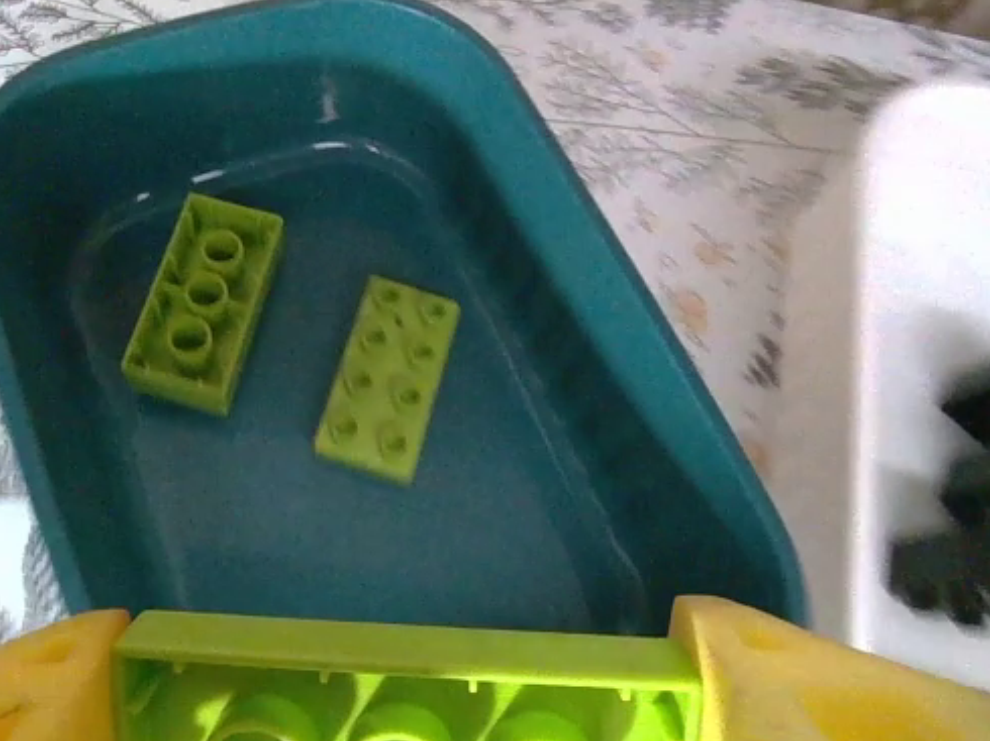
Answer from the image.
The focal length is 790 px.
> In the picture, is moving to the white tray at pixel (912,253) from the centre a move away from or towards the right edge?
Towards.
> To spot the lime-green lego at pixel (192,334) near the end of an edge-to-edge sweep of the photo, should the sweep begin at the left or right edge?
Right.
